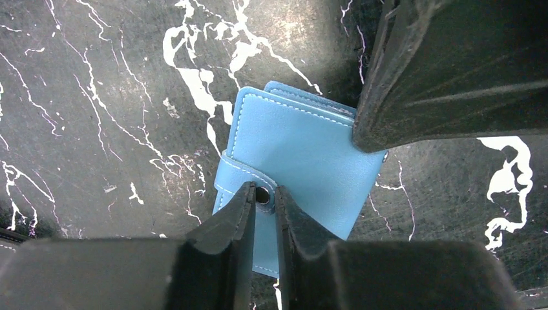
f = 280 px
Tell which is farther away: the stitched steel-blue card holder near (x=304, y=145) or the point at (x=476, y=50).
The stitched steel-blue card holder near (x=304, y=145) is farther.

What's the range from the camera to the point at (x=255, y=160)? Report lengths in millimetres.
About 144 millimetres from the camera.

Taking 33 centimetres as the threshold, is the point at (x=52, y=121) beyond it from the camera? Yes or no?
no

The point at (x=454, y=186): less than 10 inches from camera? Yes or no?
yes

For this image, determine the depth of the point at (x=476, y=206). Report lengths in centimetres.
Maybe 16.2 centimetres.

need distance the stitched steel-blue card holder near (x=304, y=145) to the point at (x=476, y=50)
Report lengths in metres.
Roughly 0.077 metres in a straight line.

